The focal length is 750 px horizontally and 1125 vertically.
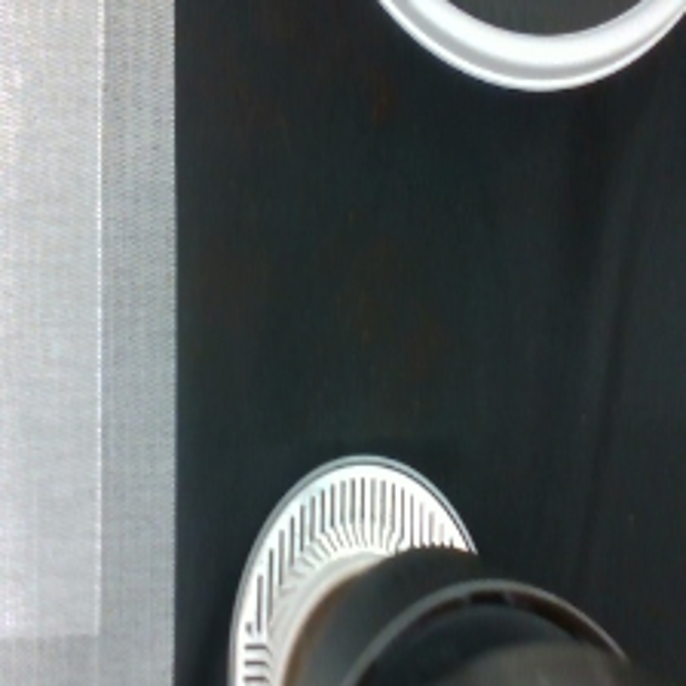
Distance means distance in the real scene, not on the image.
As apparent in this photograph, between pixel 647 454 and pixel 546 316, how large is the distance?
8.5cm

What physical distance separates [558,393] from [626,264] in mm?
70

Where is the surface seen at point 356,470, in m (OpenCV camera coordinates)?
(0.002, 0.048, 0.430)

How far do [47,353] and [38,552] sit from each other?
76 millimetres

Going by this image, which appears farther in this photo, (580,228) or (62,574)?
(580,228)

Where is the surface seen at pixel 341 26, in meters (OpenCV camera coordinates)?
(-0.008, -0.131, 0.465)

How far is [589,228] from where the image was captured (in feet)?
1.562

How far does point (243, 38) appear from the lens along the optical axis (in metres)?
0.459

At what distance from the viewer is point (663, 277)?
47.9 cm

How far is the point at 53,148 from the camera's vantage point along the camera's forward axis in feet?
1.457

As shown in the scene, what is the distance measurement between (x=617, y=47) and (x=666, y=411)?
0.154m

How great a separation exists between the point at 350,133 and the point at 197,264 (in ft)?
0.353

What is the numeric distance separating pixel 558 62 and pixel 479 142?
2.20 inches

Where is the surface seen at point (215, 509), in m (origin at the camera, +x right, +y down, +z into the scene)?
(-0.081, 0.065, 0.442)

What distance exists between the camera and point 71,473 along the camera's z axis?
0.436m

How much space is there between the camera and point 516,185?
1.550ft

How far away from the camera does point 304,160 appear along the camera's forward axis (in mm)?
459

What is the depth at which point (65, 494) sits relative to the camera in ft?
1.426

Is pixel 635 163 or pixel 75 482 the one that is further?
pixel 635 163

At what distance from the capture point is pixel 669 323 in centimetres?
47.8
